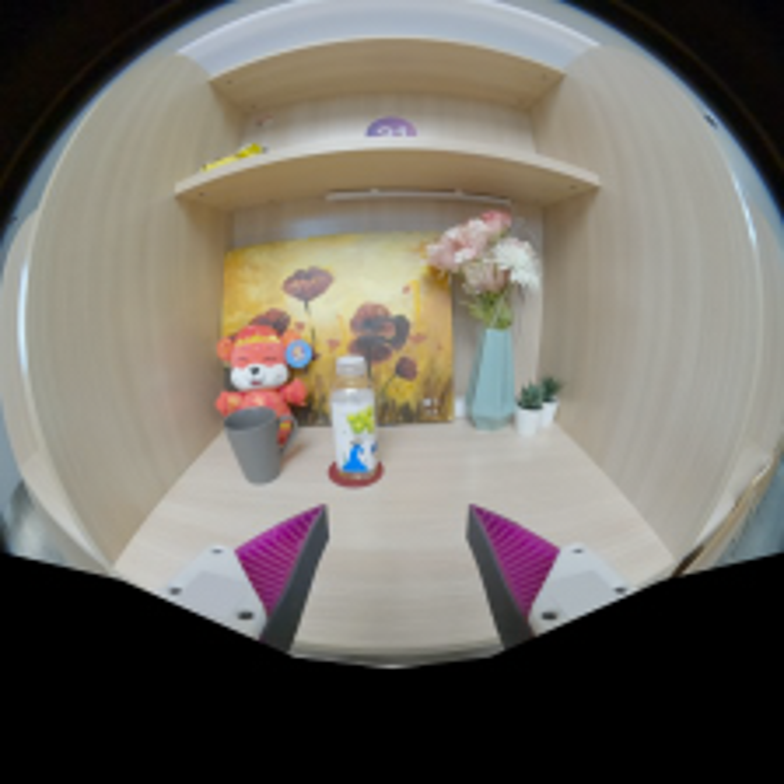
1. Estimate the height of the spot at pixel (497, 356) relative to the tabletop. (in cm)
About 15.5 cm.
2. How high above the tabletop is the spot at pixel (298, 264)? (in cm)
About 34.0 cm.
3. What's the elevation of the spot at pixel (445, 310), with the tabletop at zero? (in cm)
About 23.3 cm.
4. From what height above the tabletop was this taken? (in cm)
About 28.2 cm.
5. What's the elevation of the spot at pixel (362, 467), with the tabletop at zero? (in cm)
About 2.7 cm.
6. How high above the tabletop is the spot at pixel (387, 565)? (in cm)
About 0.0 cm.
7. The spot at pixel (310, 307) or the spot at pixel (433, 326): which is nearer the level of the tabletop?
The spot at pixel (433, 326).
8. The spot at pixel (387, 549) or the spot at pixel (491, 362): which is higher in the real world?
The spot at pixel (491, 362).
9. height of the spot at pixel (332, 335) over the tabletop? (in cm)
About 18.9 cm.
